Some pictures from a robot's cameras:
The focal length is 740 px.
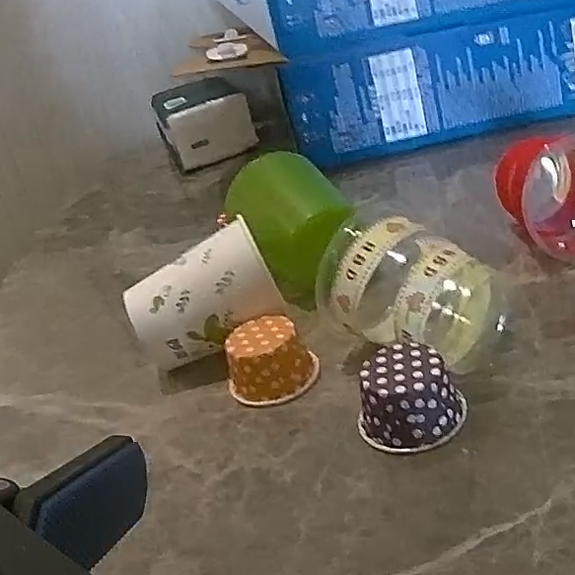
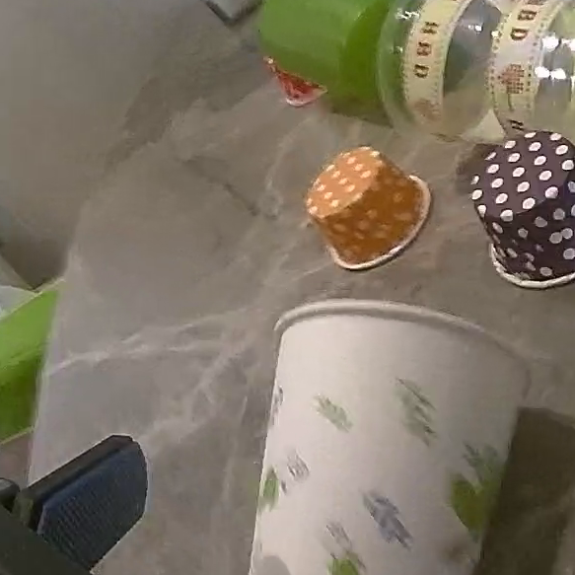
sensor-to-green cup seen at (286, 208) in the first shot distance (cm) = 44.1
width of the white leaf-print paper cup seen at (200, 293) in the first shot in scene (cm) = 5.0
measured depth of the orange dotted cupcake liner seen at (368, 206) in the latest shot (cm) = 28.4
